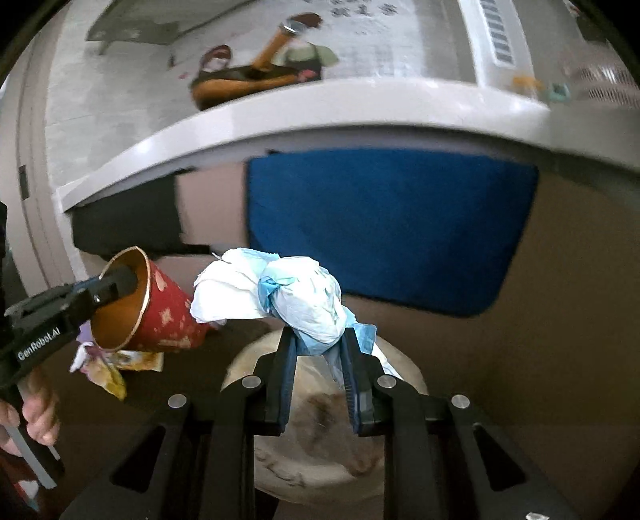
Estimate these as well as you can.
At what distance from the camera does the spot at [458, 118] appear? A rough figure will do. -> 19cm
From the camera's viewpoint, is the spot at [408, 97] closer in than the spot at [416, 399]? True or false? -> False
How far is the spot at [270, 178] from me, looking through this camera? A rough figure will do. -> 30cm
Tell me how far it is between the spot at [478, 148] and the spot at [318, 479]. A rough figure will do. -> 39cm
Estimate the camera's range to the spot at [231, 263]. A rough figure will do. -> 13cm
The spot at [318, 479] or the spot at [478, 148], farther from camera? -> The spot at [478, 148]
